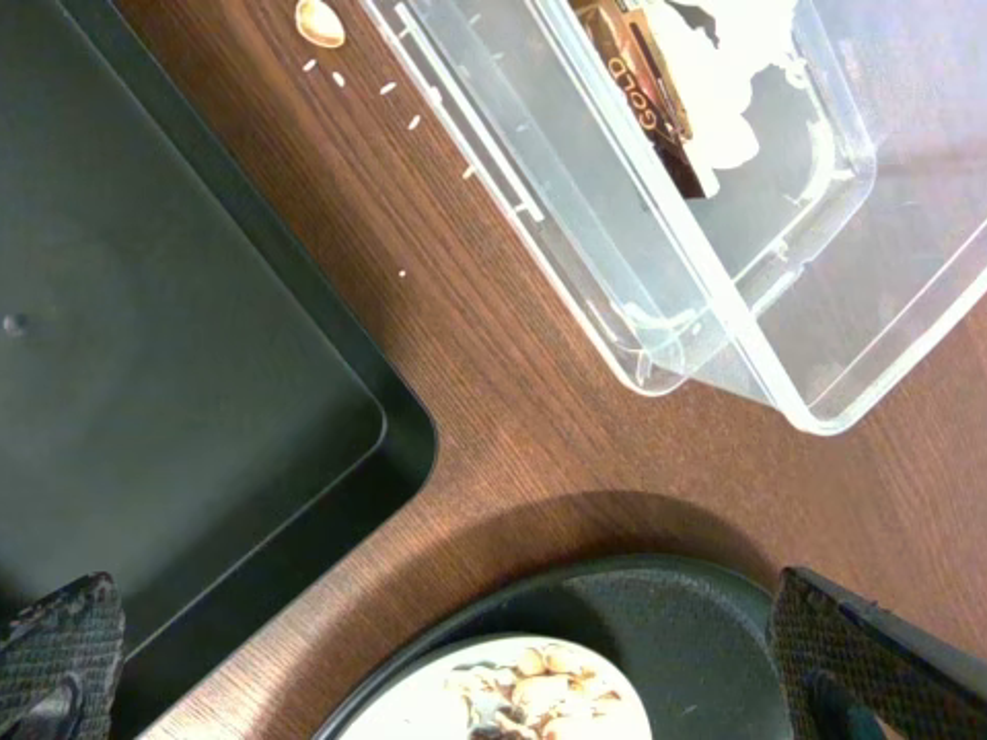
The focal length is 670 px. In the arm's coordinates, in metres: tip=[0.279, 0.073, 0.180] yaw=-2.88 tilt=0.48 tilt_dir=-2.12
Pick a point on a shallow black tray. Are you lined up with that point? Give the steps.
Shallow black tray: at (101, 397)
Where the gripper would land: (285, 394)
Offset right in the picture ≈ -0.068 m
Offset up in the picture ≈ 0.002 m
Picture right, in the arm's axes = (cos(yaw), sin(yaw)) = (cos(-2.88), sin(-2.88)) = (-0.966, -0.259)
Picture up, in the arm's axes = (-sin(yaw), cos(yaw)) = (0.259, -0.966)
Move = offset right × picture right + offset up × picture up = -0.068 × (-0.966, -0.259) + 0.002 × (0.259, -0.966) = (0.066, 0.016) m
New position = tip + move = (0.279, 0.073) + (0.066, 0.016) = (0.345, 0.089) m
Length of the move = √(0.066² + 0.016²) = 0.068 m
Lined up (within 0.02 m)? 0.068 ≥ 0.02, so no
